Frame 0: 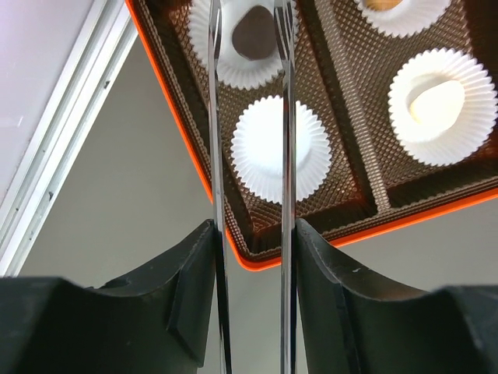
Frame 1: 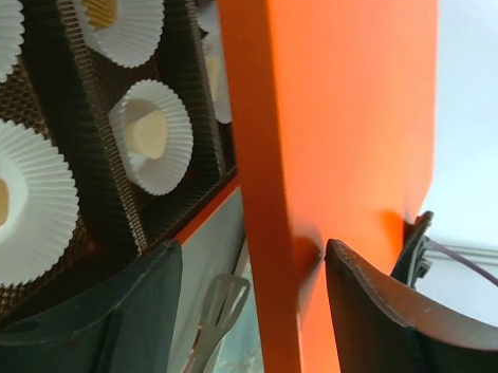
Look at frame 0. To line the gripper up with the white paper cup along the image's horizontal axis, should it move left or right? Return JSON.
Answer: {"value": "right"}
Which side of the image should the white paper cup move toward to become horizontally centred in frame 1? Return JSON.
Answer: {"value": "right"}
